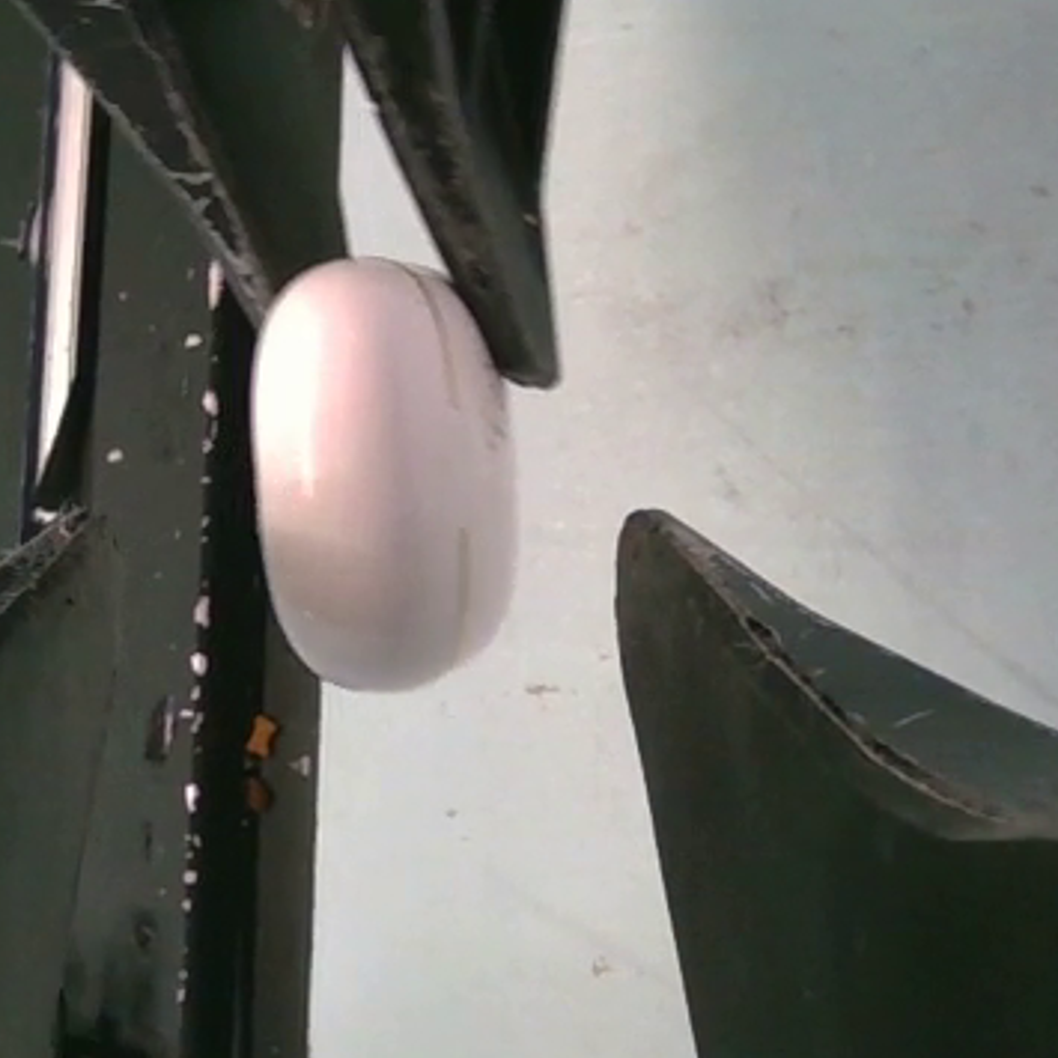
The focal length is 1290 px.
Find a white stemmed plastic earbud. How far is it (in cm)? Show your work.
Pixel: (379, 391)
Endpoints: (371, 261), (397, 690)
Size in the image = √((397 - 371)² + (690 - 261)²) = 430 px
Real size ≈ 5.1 cm
Distance from the camera = focal length × real size / size in the image = 1290 × 5.1 / 430 = 15.3 cm
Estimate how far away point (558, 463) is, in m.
0.291
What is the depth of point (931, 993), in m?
0.065
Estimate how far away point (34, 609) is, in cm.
11.5
